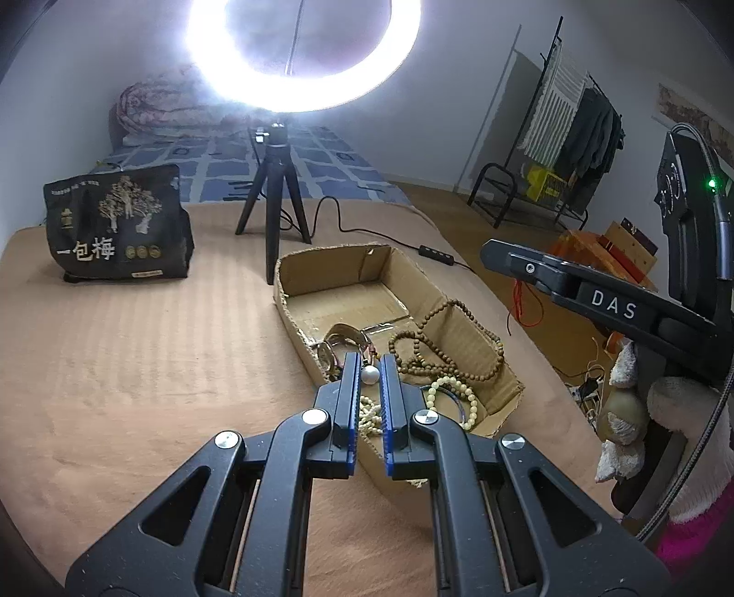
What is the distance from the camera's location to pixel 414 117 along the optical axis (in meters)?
1.55

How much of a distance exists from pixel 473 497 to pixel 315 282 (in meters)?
0.32

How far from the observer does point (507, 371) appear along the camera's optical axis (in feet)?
0.85

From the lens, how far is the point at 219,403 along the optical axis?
21.9cm

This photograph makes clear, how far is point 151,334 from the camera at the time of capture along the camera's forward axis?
0.24 m

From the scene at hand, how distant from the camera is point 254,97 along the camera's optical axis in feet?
0.81

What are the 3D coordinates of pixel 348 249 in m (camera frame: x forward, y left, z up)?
(0.349, 0.024, 0.050)

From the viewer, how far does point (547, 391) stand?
0.33m

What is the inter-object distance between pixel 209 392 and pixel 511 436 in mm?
253

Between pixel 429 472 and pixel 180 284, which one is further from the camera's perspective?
pixel 180 284

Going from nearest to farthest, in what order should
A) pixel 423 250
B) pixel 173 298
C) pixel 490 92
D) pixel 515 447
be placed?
pixel 515 447 → pixel 173 298 → pixel 423 250 → pixel 490 92

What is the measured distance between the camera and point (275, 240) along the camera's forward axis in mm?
353

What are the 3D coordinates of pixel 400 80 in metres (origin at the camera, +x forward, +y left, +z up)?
(1.335, -0.197, 1.242)

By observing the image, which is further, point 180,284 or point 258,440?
point 180,284

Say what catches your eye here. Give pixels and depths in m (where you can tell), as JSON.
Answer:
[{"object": "open cardboard box", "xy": [459, 317], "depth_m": 0.310}, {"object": "tan bed cover", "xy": [138, 368], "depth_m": 0.208}, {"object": "small white pearl earring", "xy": [370, 375]}, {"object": "watch", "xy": [342, 338], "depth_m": 0.309}, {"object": "black printed bag", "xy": [117, 225]}, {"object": "tripod", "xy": [275, 216], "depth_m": 0.339}]

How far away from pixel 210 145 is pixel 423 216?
2.436 ft

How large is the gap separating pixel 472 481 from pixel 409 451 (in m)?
0.02

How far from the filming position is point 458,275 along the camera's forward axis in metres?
0.50
